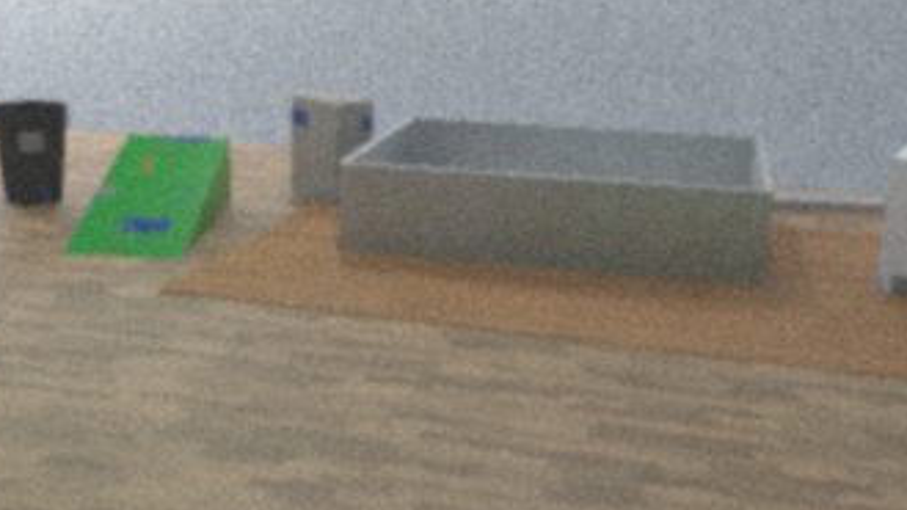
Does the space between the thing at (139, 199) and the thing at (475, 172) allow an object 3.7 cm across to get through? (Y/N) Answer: Y
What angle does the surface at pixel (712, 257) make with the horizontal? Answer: 90 deg
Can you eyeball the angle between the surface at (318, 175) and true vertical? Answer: 0 deg
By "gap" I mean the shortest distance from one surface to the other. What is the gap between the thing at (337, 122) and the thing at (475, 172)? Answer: 1.3 cm
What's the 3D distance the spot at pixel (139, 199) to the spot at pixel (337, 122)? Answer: 13.7 cm
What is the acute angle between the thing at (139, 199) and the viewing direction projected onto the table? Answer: 1 deg
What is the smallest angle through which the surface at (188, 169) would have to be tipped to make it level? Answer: 17 deg
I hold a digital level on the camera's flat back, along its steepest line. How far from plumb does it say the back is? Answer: 14 deg
